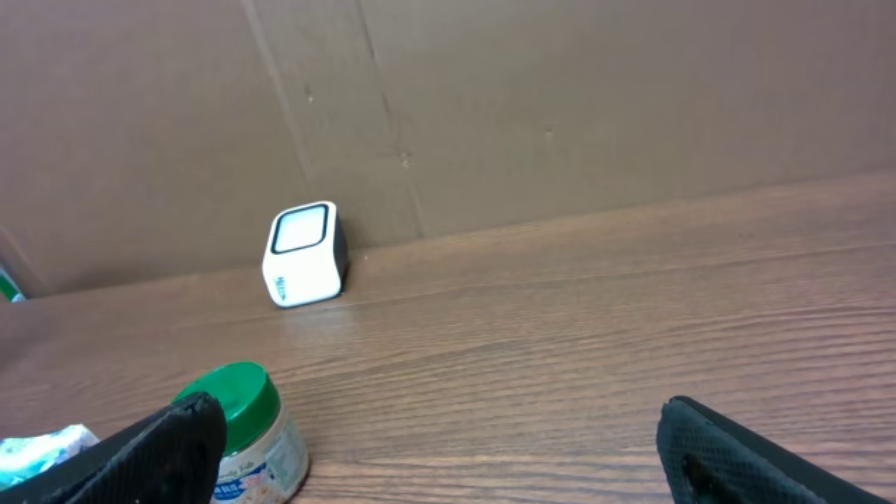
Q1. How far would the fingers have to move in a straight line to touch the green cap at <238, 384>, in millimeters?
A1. 245 mm

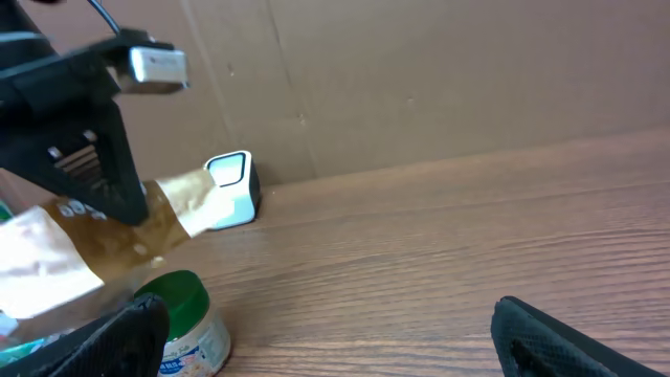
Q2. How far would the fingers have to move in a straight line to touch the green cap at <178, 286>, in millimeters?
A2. 243 mm

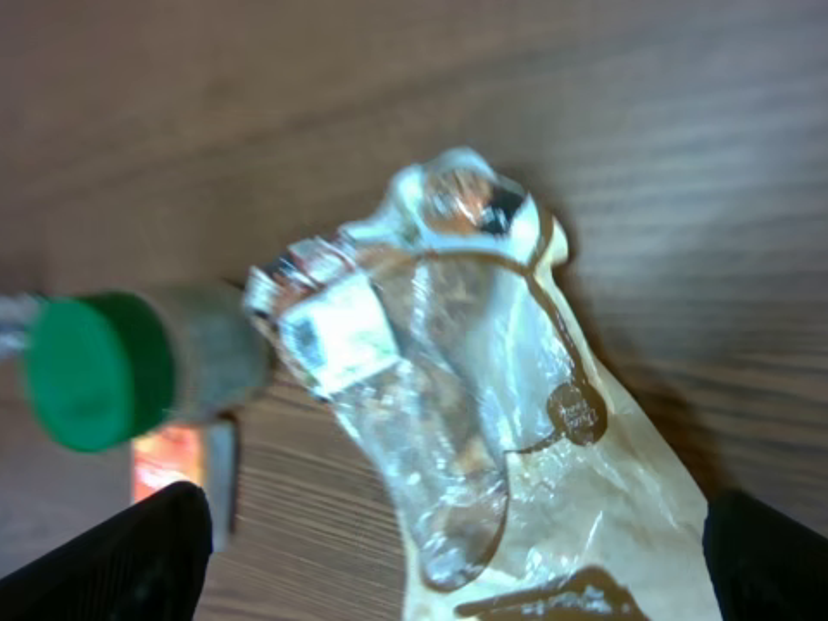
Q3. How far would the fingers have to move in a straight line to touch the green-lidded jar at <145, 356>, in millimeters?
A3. 177 mm

